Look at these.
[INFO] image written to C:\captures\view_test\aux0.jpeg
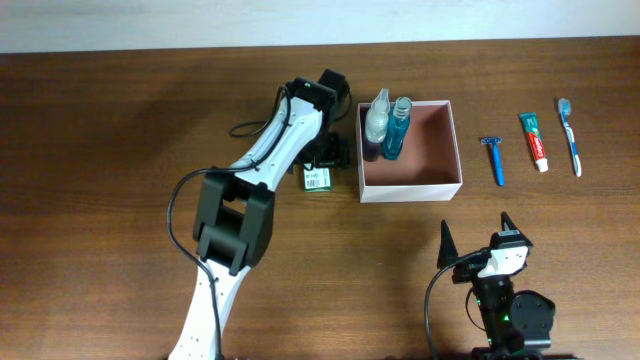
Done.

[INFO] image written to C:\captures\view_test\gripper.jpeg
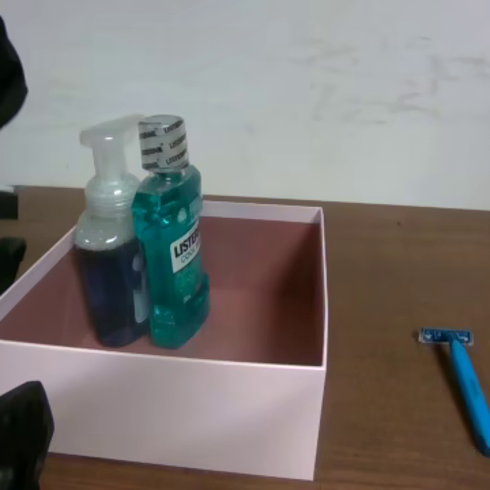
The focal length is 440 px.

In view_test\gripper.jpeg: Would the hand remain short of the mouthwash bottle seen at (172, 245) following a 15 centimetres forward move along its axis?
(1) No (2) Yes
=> (2)
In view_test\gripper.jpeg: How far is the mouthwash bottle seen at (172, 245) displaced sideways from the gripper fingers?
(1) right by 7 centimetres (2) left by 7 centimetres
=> (2)
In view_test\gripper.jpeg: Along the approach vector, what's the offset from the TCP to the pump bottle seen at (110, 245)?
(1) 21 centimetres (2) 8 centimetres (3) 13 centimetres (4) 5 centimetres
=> (1)
